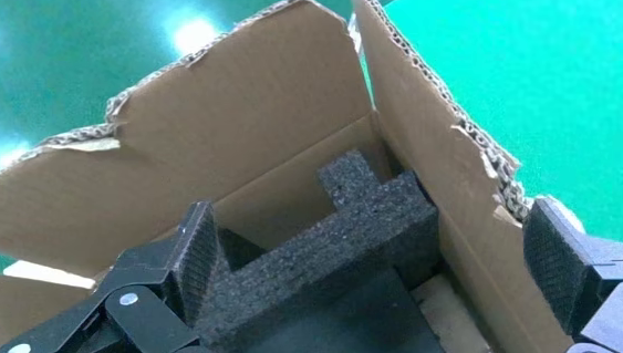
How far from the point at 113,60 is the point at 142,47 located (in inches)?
1.32

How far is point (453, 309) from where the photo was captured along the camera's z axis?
34.4 centimetres

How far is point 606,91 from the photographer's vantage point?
0.38 m

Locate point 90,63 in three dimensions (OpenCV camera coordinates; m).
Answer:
(-0.233, -0.119, 0.523)

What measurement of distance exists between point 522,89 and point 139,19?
394 mm

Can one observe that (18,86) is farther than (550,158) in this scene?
Yes

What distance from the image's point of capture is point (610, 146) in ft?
1.19

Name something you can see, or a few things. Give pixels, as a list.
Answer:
- foam (333, 251)

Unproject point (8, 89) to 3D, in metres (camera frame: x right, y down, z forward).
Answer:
(-0.326, -0.094, 0.538)

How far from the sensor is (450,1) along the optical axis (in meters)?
0.44

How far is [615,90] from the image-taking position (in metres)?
0.38

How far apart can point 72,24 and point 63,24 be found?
0.01 meters

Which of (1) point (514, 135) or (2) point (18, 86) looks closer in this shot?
(1) point (514, 135)

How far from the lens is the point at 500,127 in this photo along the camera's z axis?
386 millimetres

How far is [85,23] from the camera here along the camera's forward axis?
543 millimetres

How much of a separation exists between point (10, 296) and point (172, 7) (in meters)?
0.33

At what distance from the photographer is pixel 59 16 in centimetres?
55.5
